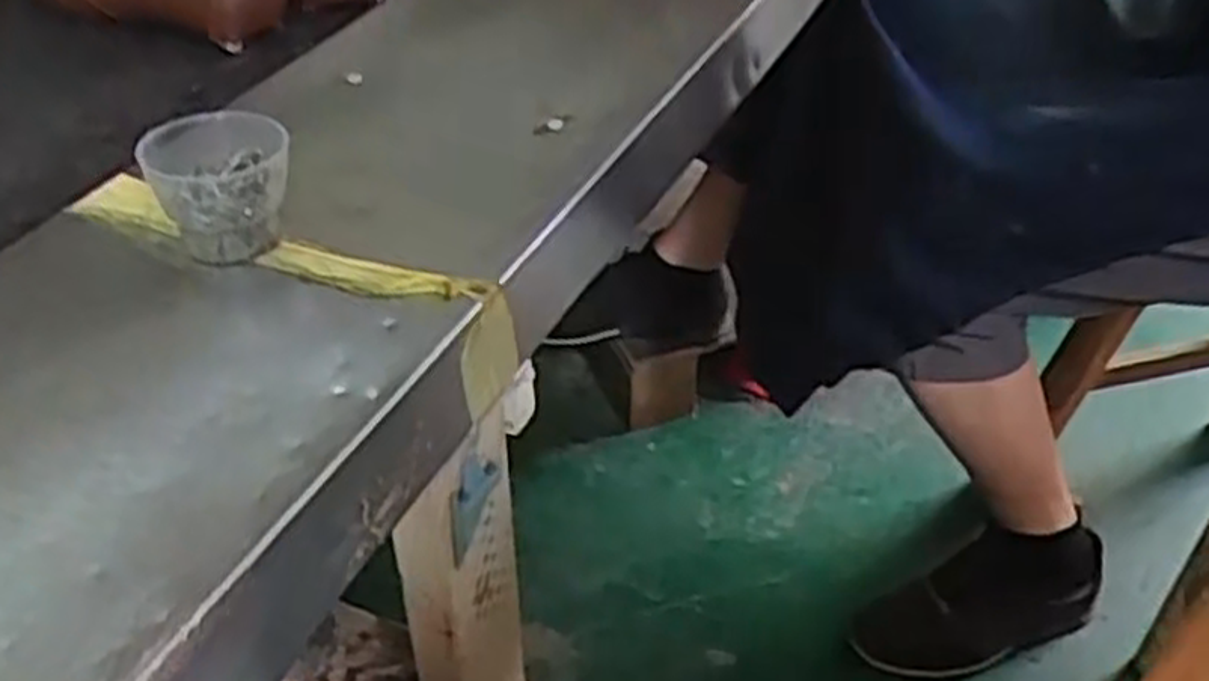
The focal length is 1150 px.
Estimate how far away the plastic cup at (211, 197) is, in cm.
52.6
